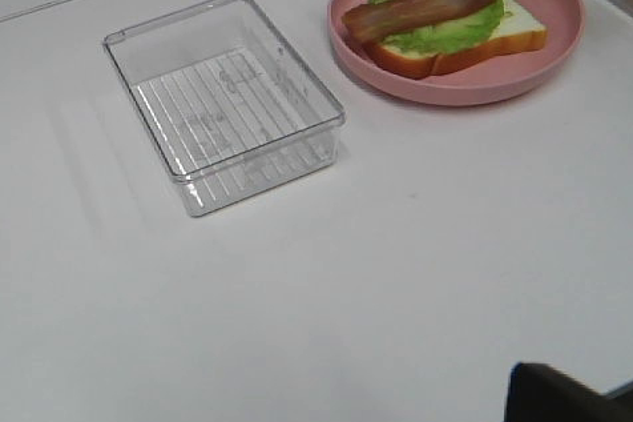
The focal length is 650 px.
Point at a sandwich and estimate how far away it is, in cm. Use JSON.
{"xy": [423, 25], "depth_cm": 54.9}
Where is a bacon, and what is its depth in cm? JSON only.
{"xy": [370, 21], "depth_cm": 55.4}
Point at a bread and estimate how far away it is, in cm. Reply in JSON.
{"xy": [517, 32], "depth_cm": 54.0}
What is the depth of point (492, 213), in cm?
45.8
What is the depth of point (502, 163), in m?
0.487
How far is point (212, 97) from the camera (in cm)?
56.6
